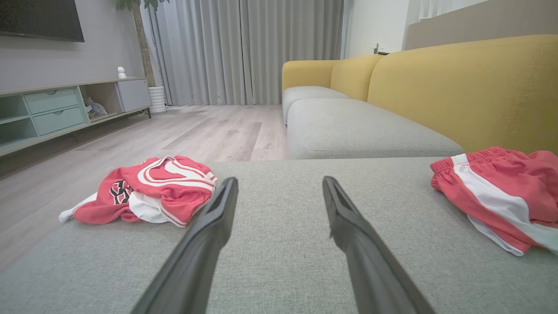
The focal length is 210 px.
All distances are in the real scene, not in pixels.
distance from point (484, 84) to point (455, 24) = 78 cm.
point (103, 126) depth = 234 cm.
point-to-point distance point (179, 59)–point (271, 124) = 229 cm.
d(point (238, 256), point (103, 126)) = 291 cm.
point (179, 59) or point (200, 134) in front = Point (200, 134).
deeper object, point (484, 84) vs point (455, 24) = Point (455, 24).
